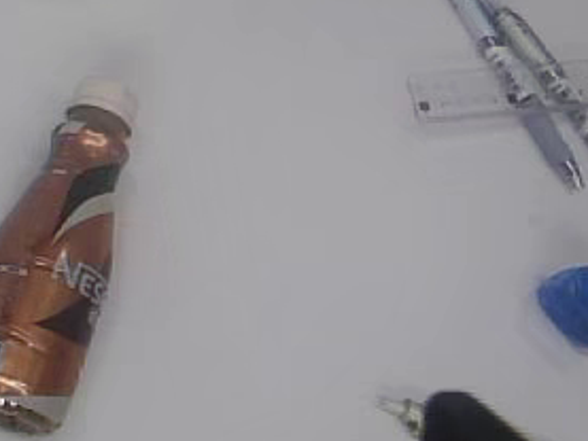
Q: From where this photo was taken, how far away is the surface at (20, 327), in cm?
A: 42.1 cm
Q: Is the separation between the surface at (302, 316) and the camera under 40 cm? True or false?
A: False
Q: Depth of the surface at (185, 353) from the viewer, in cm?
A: 49.4 cm
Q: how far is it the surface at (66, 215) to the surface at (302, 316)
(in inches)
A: 5.2 in
